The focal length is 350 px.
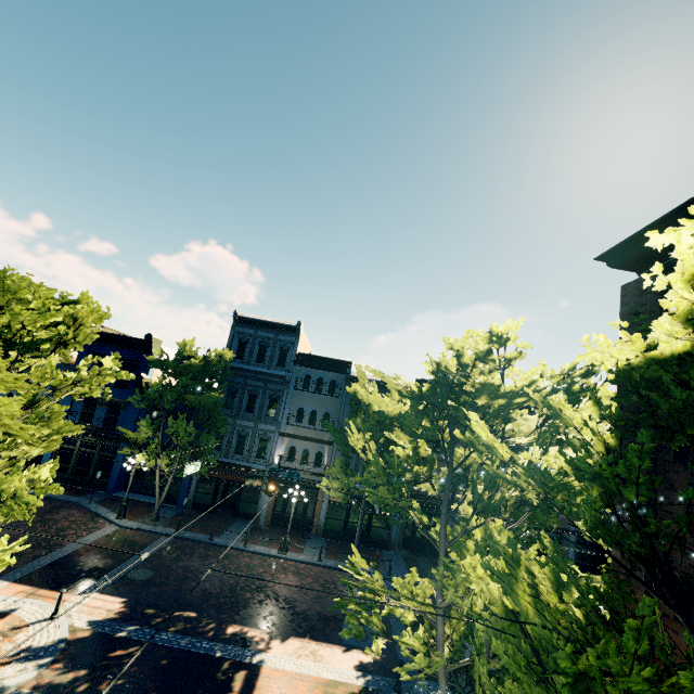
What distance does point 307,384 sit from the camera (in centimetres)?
2627

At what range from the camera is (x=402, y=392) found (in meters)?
9.11

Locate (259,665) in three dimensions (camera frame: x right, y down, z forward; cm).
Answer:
(-285, 1039, 1133)

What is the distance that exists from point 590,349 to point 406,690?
1344cm

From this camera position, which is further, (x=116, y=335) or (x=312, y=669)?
(x=116, y=335)

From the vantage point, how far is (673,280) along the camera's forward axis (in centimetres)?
304

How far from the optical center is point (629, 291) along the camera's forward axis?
9.13m

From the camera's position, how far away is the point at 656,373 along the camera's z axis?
11.6ft

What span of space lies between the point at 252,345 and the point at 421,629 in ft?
69.6

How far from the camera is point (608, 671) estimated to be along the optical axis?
312cm

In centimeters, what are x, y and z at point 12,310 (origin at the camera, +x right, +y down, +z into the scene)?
(-601, -65, 623)

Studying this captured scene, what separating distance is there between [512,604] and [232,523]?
23325 millimetres

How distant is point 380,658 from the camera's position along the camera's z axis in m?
12.7

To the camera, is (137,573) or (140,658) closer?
(140,658)

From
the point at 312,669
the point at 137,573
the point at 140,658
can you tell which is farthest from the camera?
the point at 137,573

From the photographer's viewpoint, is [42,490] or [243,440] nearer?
[42,490]

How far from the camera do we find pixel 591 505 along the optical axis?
388cm

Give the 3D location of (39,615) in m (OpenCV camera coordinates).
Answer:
(-10.33, 9.02, 11.66)

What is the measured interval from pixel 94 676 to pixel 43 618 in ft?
11.4

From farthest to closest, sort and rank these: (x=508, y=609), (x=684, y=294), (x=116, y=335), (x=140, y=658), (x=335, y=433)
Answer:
(x=116, y=335)
(x=335, y=433)
(x=140, y=658)
(x=508, y=609)
(x=684, y=294)

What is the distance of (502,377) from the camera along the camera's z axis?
28.2 feet

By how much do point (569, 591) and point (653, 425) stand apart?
2060 mm

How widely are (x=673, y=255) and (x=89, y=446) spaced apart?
1239 inches
